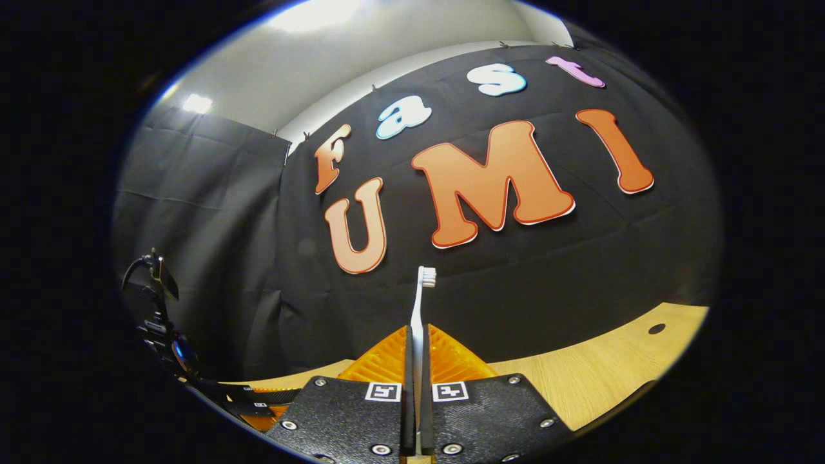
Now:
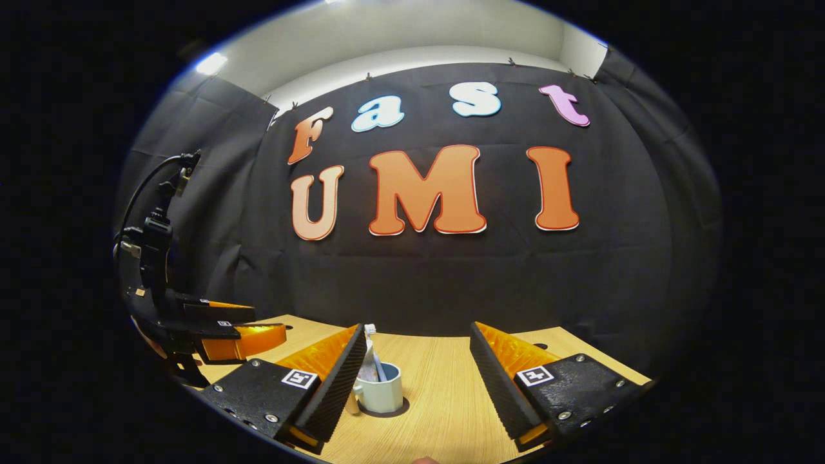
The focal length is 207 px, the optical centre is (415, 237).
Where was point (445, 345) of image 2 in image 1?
[553, 361]
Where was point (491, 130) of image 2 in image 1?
[530, 103]
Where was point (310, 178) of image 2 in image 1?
[345, 201]
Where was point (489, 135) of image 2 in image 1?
[531, 108]
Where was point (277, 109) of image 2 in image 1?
[290, 143]
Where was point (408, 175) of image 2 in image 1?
[464, 166]
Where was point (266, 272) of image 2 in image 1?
[314, 316]
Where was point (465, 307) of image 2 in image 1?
[574, 310]
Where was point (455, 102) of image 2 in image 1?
[479, 85]
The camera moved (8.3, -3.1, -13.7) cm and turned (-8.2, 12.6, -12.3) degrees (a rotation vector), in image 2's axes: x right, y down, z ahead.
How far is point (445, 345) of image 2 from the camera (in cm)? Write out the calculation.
In image 1: (553, 361)
Lens distortion: too large to triangulate
Depth by eye ≈ 51.2 cm
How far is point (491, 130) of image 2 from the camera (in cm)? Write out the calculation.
In image 1: (530, 103)
Lens distortion: too large to triangulate
Depth by eye ≈ 53.0 cm
